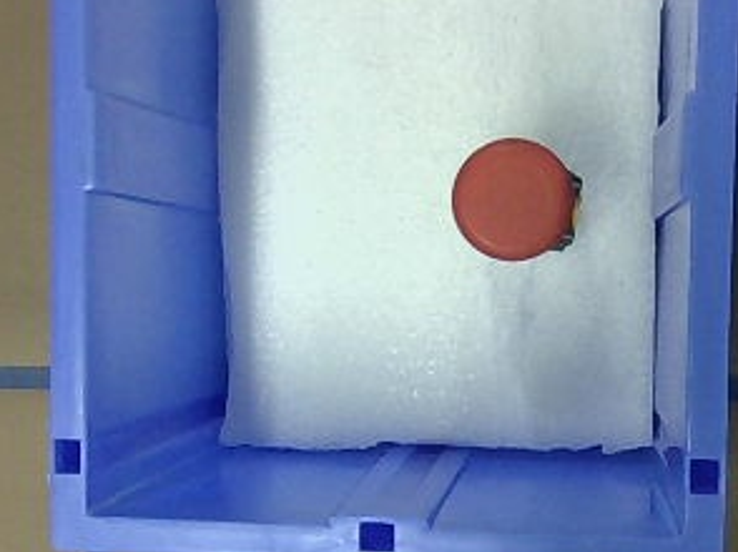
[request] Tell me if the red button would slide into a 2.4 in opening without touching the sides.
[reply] yes
